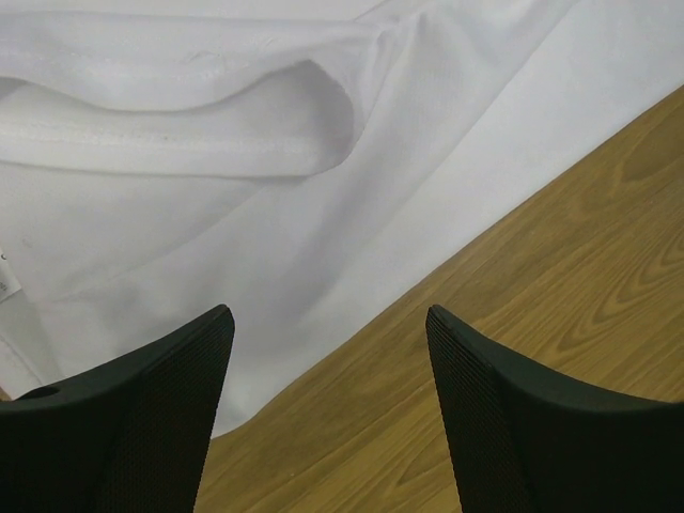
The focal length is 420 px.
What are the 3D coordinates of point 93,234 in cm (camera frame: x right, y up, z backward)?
(-10.2, 1.1, -16.9)

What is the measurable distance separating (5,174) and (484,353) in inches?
7.08

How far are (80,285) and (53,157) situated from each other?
52mm

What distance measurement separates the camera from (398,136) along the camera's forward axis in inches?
7.77

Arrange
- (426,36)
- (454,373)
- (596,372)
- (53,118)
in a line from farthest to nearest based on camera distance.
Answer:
(596,372) → (426,36) → (53,118) → (454,373)

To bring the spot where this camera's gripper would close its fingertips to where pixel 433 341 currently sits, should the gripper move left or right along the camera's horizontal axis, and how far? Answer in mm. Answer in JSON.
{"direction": "right", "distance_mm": 36}

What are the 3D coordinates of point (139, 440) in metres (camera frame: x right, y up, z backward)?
(-0.042, -0.036, -0.084)

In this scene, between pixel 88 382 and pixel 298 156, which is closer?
pixel 88 382

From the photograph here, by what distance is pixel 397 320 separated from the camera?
218mm

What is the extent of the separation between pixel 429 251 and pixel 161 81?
143mm

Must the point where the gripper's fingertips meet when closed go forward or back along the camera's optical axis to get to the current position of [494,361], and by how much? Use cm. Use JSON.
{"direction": "back", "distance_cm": 5.7}

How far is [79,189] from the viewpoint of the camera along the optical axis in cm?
16.4

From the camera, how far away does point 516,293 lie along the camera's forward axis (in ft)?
0.779

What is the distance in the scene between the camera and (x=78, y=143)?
0.528 feet

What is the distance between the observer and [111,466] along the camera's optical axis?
74 millimetres

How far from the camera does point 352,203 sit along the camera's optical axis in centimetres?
19.8

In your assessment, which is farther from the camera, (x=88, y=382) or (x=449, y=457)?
(x=449, y=457)

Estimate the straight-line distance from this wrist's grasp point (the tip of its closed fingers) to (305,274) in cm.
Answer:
5.2

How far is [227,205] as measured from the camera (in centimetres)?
18.2

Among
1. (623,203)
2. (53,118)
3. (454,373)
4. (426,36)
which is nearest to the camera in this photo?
(454,373)

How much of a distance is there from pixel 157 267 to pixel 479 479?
0.147 metres

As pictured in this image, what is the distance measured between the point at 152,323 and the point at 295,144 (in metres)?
0.101

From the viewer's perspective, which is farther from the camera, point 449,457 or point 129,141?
point 449,457

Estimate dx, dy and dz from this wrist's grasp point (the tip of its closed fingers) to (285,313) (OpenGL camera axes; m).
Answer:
(-0.022, -0.006, -0.050)

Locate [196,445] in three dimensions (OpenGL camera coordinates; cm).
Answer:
(-4.1, -5.1, -11.4)

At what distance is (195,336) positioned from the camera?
11.4 centimetres

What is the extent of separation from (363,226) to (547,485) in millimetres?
149
